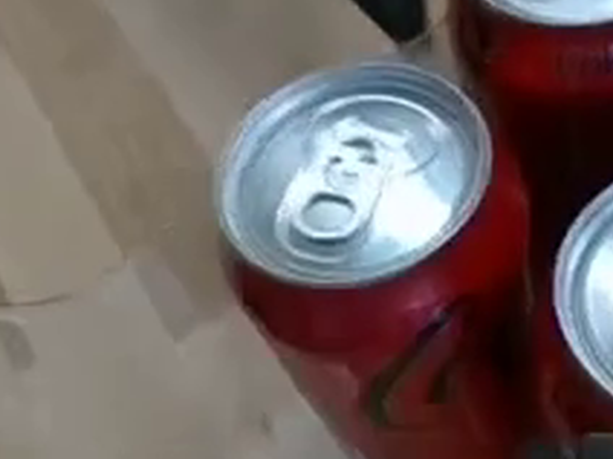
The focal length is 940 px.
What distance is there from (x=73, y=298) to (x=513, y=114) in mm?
203

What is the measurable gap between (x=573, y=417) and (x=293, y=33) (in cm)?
28.3

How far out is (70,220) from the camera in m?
0.38

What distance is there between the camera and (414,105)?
0.19 meters

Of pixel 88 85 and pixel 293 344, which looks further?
pixel 88 85

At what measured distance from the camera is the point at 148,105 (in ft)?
1.35

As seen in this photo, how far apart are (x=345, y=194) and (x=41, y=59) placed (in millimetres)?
301

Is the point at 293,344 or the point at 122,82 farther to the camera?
the point at 122,82

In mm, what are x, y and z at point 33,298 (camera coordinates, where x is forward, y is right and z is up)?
(366, -98, -26)

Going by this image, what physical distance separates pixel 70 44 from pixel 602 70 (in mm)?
303

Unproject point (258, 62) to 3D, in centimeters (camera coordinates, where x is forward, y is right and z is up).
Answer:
(40.6, -1.7, 6.8)

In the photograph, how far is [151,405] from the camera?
1.057 feet

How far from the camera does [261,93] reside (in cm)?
39.5

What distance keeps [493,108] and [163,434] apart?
0.16 m

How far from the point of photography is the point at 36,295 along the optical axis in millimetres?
367

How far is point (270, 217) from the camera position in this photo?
18.4 cm

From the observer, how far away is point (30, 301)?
366mm

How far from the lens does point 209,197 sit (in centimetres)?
37.0

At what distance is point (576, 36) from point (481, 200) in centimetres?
4.7

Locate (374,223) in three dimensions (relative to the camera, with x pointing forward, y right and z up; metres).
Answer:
(0.176, 0.013, 0.001)
